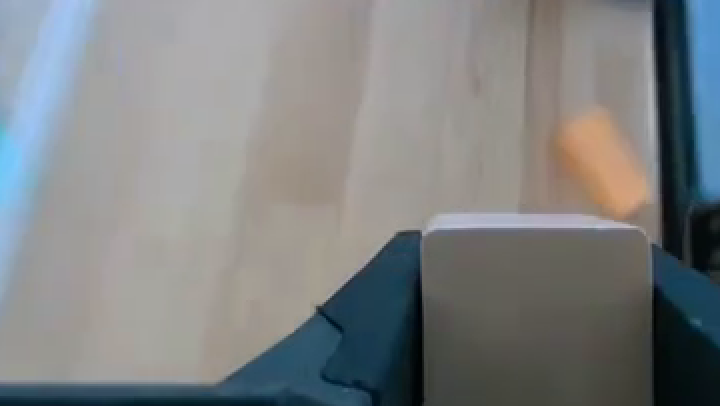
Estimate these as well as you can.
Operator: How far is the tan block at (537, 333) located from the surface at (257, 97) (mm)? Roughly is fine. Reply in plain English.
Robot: The surface at (257, 97) lies at a distance from the tan block at (537, 333) of about 260 mm.
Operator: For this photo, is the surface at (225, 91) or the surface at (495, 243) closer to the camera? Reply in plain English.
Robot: In this photo, of the surface at (225, 91) and the surface at (495, 243), the one closer to the camera is the surface at (495, 243).
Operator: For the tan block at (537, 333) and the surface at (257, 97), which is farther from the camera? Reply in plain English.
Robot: In terms of distance to the camera, between the tan block at (537, 333) and the surface at (257, 97) the larger belongs to the surface at (257, 97).
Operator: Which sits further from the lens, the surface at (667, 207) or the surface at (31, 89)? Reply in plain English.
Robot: Ranking the surface at (31, 89) and the surface at (667, 207) by depth, the farther comes out as the surface at (667, 207).
